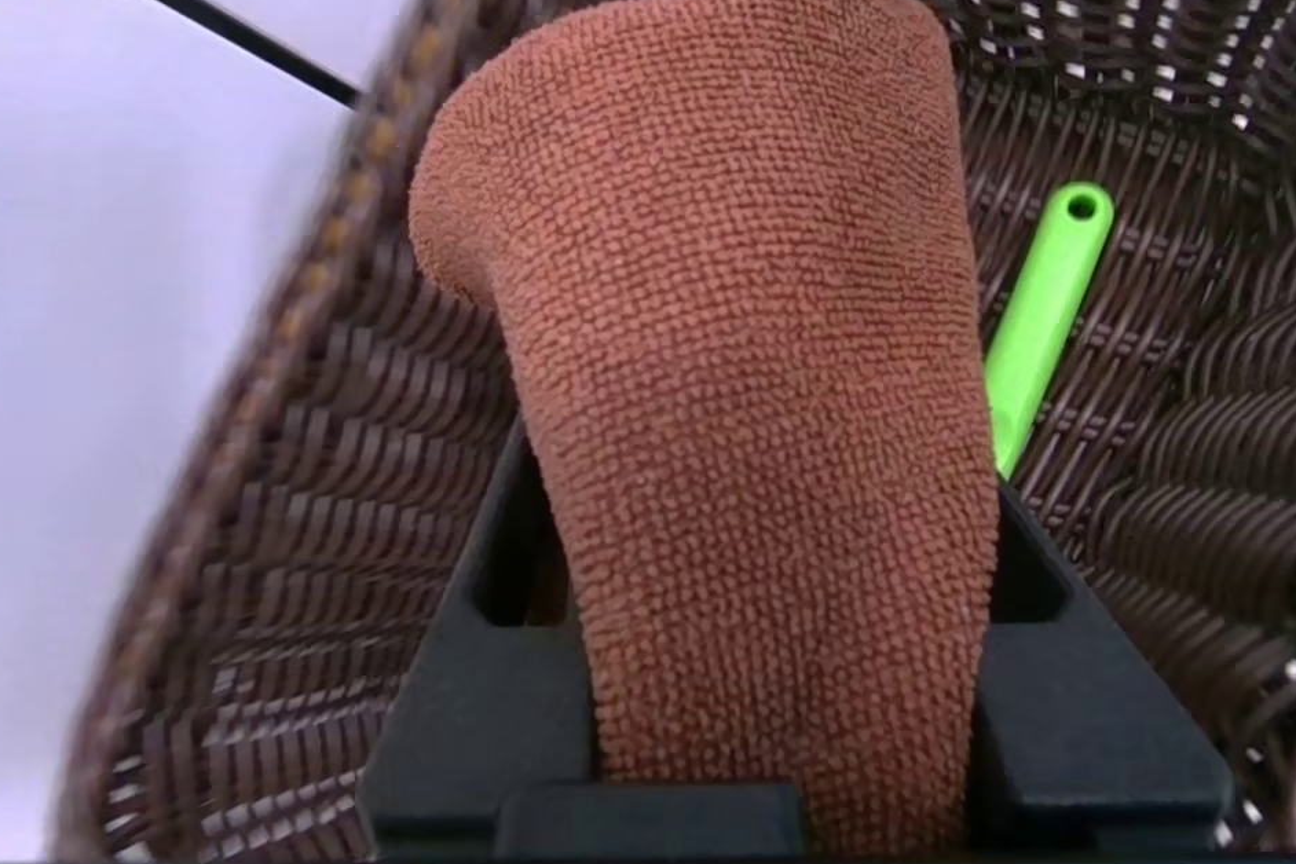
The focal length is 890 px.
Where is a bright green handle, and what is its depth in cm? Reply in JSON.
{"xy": [1042, 310], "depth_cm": 20.1}
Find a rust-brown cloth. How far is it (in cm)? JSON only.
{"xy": [718, 297], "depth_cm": 7.1}
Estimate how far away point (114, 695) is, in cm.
18.8
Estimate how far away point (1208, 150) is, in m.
0.201
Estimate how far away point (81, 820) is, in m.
0.188
